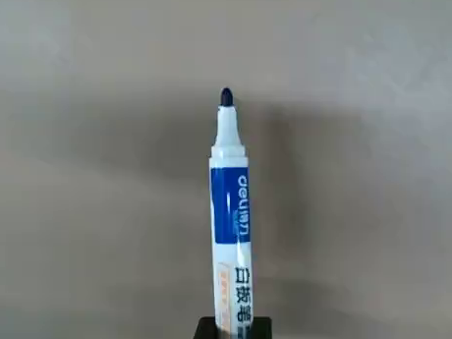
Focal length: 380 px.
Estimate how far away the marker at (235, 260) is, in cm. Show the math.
Real size ≈ 1.4 cm
Edge pixels: (212, 261), (250, 260)
Apparent size = √((250 − 212)² + (261 − 260)²) = 38 px
Depth = focal length × real size ÷ apparent size = 380 × 1.4 ÷ 38 = 14.0 cm
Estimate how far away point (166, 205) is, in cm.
17.8
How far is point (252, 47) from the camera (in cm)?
15.8
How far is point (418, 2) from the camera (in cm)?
14.5
